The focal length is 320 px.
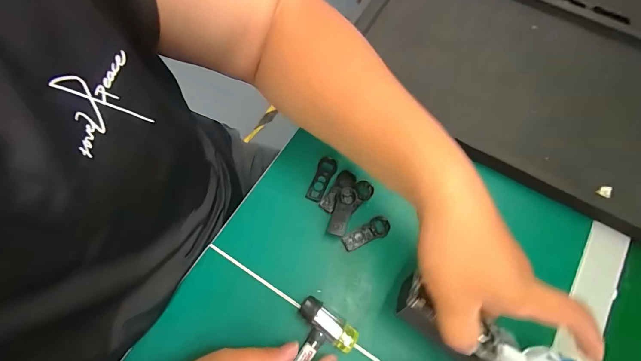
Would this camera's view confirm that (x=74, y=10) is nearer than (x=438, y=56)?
Yes

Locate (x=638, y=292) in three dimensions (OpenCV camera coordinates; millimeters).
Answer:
(485, 171, 491)

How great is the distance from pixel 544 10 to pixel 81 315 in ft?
2.108

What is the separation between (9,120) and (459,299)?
28.1 cm

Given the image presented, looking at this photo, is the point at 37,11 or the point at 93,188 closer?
the point at 37,11

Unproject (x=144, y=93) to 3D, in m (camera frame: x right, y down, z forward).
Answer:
(-0.119, -0.059, 0.219)

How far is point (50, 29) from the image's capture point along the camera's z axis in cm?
16.3

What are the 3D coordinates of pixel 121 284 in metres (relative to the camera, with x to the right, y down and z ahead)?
(-0.166, 0.087, 0.269)

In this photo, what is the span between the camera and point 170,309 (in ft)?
1.151

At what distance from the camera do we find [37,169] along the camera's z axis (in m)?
0.177

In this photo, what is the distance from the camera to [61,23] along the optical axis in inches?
6.49

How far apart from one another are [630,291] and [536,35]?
41.6cm

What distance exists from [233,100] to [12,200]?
0.683 m

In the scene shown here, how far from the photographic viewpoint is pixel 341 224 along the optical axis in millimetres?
336

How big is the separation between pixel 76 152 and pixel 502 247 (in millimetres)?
281

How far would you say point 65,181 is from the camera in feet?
0.629

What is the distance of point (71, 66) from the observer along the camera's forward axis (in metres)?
0.177

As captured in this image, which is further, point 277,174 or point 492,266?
point 277,174

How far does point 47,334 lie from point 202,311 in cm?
16.1

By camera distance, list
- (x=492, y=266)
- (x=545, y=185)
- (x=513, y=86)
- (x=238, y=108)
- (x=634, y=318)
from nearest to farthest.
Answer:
(x=492, y=266) < (x=545, y=185) < (x=513, y=86) < (x=634, y=318) < (x=238, y=108)

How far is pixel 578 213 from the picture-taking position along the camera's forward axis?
0.374 meters

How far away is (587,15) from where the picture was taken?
45.3cm

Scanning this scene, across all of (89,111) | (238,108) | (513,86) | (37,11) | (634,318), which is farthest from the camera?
(238,108)
